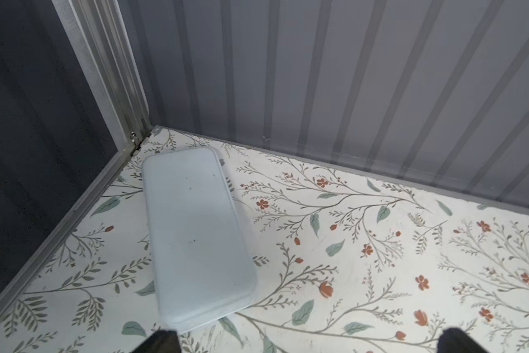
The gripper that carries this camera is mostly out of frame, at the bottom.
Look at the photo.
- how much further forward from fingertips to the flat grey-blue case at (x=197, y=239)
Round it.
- 6 inches
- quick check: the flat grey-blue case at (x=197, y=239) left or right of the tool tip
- left
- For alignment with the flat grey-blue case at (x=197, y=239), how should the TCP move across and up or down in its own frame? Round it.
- 4 inches left; 3 inches down
